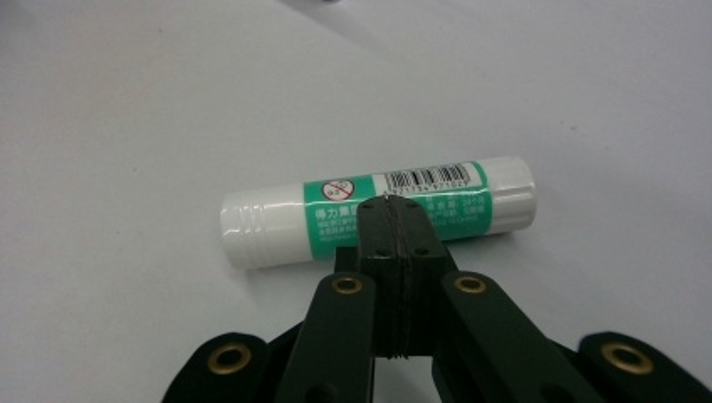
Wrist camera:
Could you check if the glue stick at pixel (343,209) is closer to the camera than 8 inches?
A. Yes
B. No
A. Yes
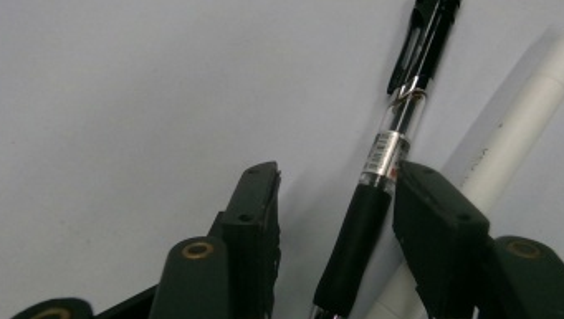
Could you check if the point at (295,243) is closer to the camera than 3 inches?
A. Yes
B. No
B. No
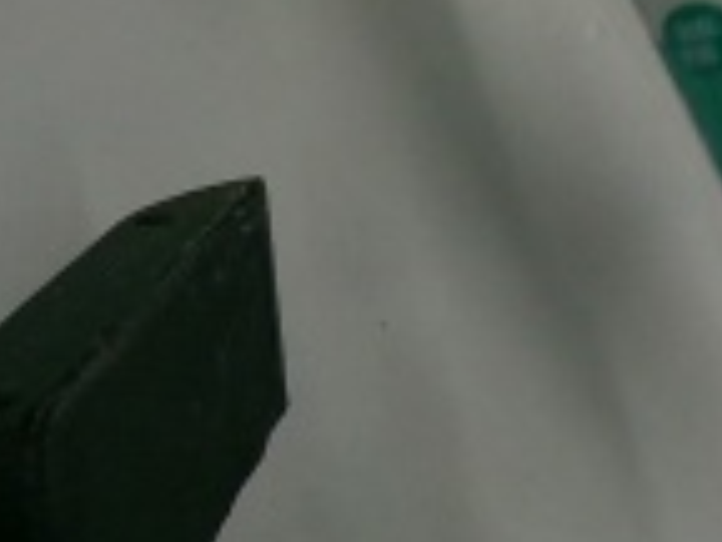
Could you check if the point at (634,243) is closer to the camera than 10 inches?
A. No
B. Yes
B. Yes
